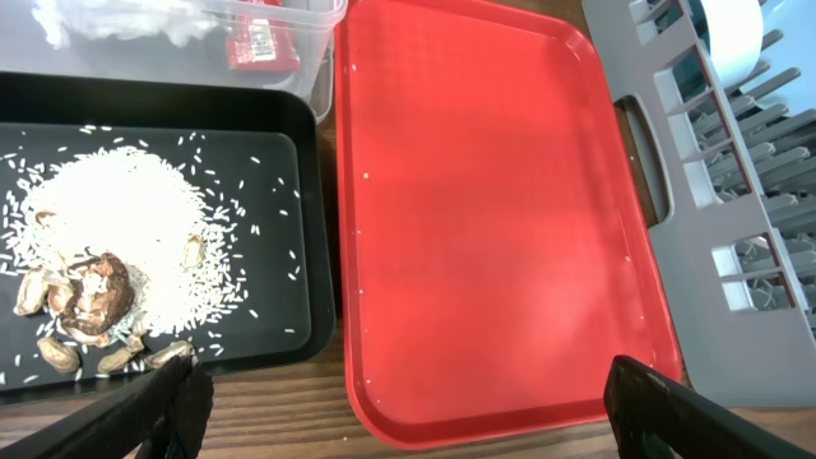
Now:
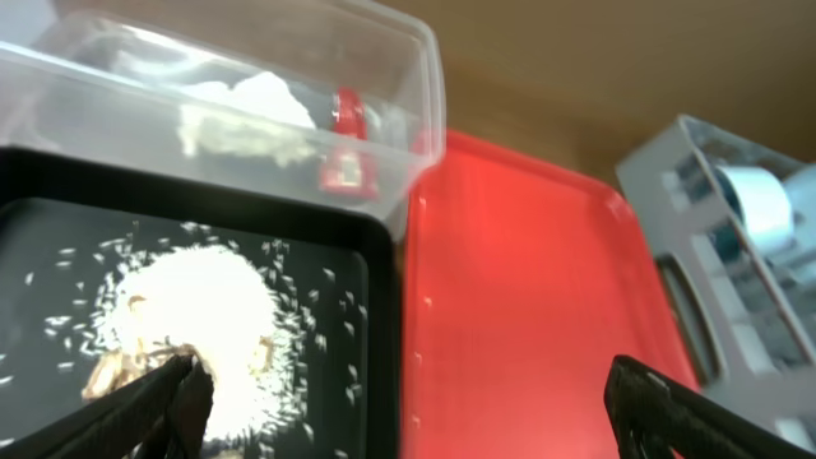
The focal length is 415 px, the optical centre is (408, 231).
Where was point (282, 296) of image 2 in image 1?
[207, 191]
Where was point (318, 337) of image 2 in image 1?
[251, 227]
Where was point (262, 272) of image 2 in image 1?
[180, 169]
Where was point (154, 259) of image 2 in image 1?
[57, 170]
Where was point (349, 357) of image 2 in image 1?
[287, 242]
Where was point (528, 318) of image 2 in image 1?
[475, 180]
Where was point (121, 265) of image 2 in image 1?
[21, 182]
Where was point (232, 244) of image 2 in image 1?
[142, 143]
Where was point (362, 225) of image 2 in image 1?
[278, 103]
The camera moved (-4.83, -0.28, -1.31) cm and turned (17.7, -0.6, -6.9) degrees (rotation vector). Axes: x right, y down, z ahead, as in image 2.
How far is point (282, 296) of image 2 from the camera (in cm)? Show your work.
Same point in image 1: (207, 191)
Lens distortion: small
Corrected for the turn = (207, 191) rotated by (-17.7, 0.6, 6.9) degrees = (209, 296)
Shift in x = 209 − 282 = -73 px
Pixels from centre = 209 − 408 = -199 px
Depth = (focal length × move right − pixels from centre × move ahead) / shift = (415 × (-4.83) − (-199) × (-1.31)) / (-73) = (-2004.45 − 260.69) / (-73) = -2265.14 / (-73) = 31.0 cm
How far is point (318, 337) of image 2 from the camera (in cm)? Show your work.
Same point in image 1: (251, 227)
Lens distortion: small
Corrected for the turn = (251, 227) rotated by (-17.7, 0.6, 6.9) degrees = (244, 339)
Shift in x = 244 − 318 = -74 px
Pixels from centre = 244 − 408 = -164 px
Depth = (focal length × move right − pixels from centre × move ahead) / shift = (415 × (-4.83) − (-164) × (-1.31)) / (-74) = (-2004.45 − 214.84) / (-74) = -2219.29 / (-74) = 30.0 cm
